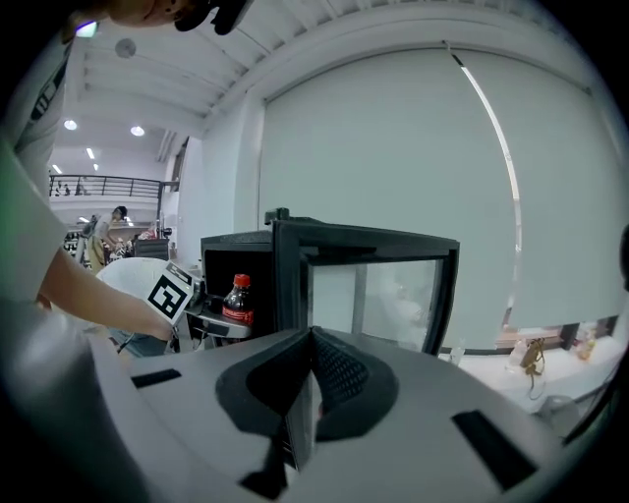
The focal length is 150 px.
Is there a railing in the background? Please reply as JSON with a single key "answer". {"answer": "yes"}
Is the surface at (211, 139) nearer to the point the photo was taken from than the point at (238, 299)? Nope
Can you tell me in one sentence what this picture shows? A wide-angle view over a gripper shows a small black cabinet with its clear-paned door open and a drink bottle by it, while a person reaches in from the left in a bright white room.
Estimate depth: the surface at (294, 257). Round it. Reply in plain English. Seen from the camera, the surface at (294, 257) lies at a depth of 12 cm.
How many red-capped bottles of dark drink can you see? Just one
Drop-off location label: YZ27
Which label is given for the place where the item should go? The item should go to the location labelled YZ27.
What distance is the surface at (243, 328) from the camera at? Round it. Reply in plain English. The distance from the camera to the surface at (243, 328) is 22 cm.
